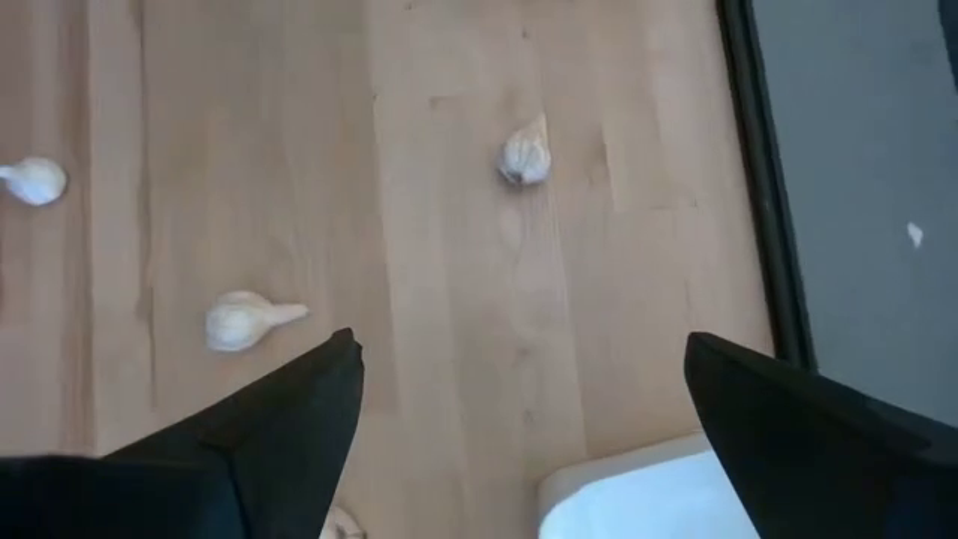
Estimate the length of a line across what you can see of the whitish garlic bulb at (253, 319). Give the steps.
Physical span ≈ 3.8 cm
Opposite edges: (237, 290), (262, 336)
Apparent span = √((262 − 237)² + (336 − 290)²) = 52 px
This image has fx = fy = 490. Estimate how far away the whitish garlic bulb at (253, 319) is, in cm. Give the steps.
Distance = focal length × physical span ÷ apparent span = 490 × 3.8 ÷ 52 = 35.8 cm
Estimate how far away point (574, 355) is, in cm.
38.2
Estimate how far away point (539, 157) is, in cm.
36.3
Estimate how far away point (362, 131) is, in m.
0.40
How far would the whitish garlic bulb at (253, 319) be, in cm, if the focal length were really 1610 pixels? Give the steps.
Distance = focal length × physical span ÷ apparent span = 1610 × 3.8 ÷ 52 = 117.7 cm
